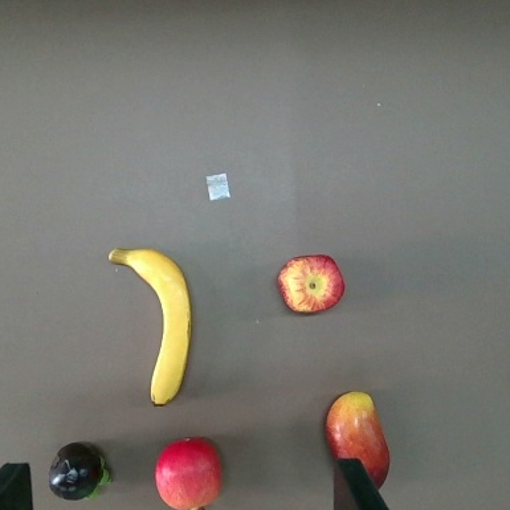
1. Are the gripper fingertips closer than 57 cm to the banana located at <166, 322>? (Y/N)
Y
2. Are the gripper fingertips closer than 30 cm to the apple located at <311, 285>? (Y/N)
N
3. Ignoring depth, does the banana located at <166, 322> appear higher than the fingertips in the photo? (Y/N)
Y
